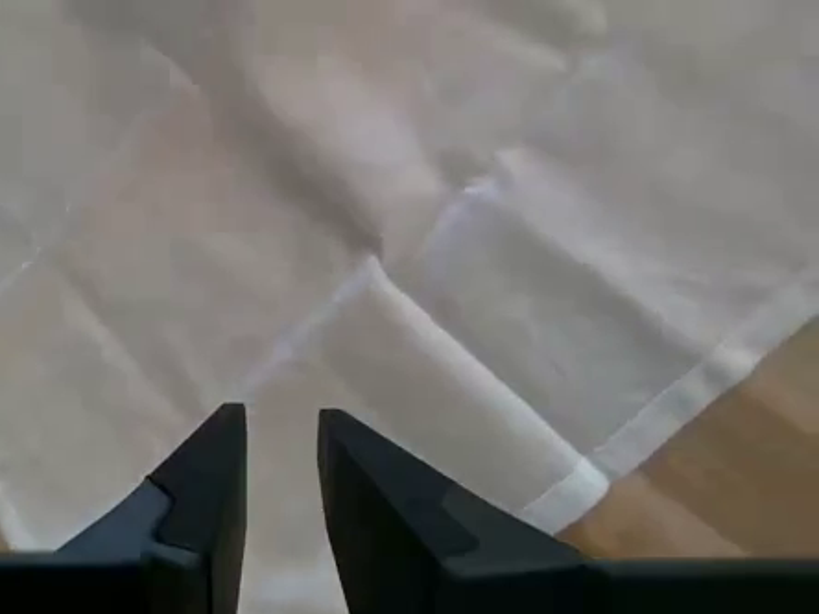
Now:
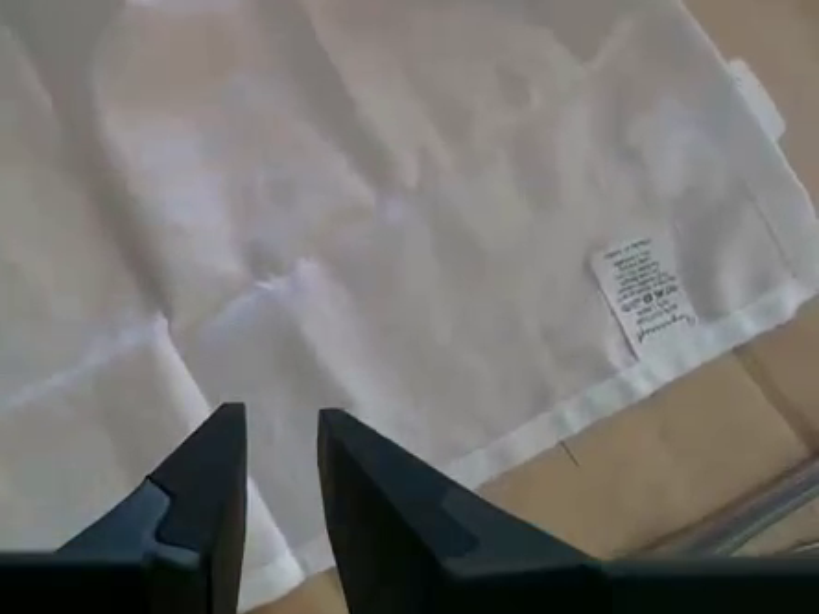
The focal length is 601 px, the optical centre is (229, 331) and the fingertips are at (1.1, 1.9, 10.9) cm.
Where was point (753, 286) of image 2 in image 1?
out of view
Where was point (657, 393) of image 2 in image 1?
out of view
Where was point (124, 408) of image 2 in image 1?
[359, 358]
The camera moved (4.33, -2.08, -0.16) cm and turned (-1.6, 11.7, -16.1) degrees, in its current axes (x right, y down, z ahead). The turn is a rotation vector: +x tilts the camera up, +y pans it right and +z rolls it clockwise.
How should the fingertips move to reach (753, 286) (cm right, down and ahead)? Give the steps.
Match in image 1: out of view, so can't triangulate
Estimated depth ≈ 22.9 cm
Right of the camera ≈ 20.3 cm
Down from the camera ≈ -1.7 cm
From the fingertips = (right, down, depth) - fingertips = (20.3, -1.7, 22.9) - (1.1, 1.9, 10.9) = (19.2, -3.6, 12.0) cm
Would closing now pinch that exact spot? no
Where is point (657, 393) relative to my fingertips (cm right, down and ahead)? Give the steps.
Match in image 1: out of view, so can't triangulate
Estimated depth ≈ 23.3 cm
Right of the camera ≈ 16.8 cm
Down from the camera ≈ 2.4 cm
From the fingertips = (right, down, depth) - fingertips = (16.8, 2.4, 23.3) - (1.1, 1.9, 10.9) = (15.7, 0.5, 12.4) cm
Would closing now pinch that exact spot? no
